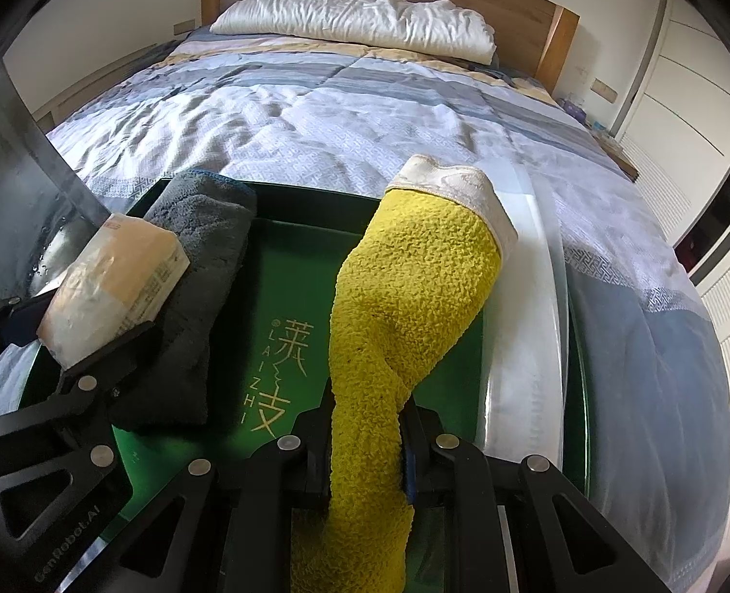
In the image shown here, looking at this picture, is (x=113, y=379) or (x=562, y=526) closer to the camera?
(x=562, y=526)

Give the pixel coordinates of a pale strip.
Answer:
[530,318]

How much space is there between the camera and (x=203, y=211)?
14.4 cm

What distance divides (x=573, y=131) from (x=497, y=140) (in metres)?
0.41

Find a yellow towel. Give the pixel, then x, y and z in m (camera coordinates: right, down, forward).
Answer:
(409, 288), at (0.016, -0.003, 0.107)

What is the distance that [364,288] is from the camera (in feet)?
0.35

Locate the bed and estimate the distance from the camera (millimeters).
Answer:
(313,124), 301 millimeters

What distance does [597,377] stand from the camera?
145 millimetres

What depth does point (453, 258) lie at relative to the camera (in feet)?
0.36

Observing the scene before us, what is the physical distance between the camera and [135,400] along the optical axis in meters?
0.09

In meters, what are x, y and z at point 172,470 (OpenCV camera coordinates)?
(-0.094, 0.083, 0.105)

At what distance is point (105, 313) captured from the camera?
7.8 centimetres

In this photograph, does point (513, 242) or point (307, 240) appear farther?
point (307, 240)

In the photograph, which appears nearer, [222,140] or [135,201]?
[135,201]

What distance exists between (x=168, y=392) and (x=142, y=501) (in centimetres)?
7.0

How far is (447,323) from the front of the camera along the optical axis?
0.10 meters

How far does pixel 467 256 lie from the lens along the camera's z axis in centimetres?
11.1

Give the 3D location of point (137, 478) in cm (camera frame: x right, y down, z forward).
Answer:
(-11.5, 9.0, 9.7)

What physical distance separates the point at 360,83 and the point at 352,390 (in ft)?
1.82

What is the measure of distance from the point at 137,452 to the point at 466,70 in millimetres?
1115
